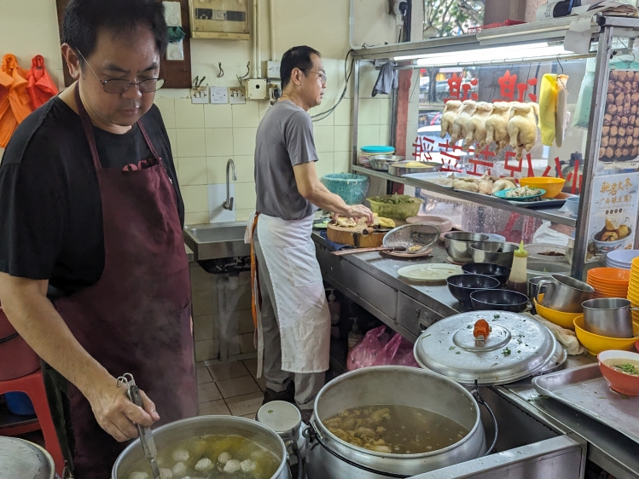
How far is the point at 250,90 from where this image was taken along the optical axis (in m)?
3.80

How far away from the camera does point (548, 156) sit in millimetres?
3073

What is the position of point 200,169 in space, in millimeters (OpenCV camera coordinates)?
(-848, -500, 3853)

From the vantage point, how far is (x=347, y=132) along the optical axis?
14.0 feet

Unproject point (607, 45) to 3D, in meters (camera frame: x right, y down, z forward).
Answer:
(1.10, -0.74, 2.08)

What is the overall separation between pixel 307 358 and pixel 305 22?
2377 millimetres

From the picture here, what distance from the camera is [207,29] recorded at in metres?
3.60

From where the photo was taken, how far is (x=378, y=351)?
308cm

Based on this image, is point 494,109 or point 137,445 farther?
point 494,109

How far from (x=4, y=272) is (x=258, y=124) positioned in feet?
9.28

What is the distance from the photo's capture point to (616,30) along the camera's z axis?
6.88 ft

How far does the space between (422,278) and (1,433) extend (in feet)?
8.15

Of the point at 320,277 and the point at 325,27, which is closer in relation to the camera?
the point at 320,277

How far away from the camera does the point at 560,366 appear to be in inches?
68.3

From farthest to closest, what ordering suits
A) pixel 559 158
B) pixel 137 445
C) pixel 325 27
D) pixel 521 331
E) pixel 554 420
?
pixel 325 27 > pixel 559 158 > pixel 521 331 > pixel 554 420 > pixel 137 445

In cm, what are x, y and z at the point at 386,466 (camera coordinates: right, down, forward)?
(14, 46, 111)

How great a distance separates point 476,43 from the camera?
2.77 meters

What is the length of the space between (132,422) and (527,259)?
6.66 feet

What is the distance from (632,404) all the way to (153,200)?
1498mm

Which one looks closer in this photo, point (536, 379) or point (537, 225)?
point (536, 379)

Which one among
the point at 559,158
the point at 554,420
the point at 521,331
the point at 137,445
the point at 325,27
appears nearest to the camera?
the point at 137,445

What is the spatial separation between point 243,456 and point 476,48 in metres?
2.42

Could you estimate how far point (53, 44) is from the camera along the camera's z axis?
334cm
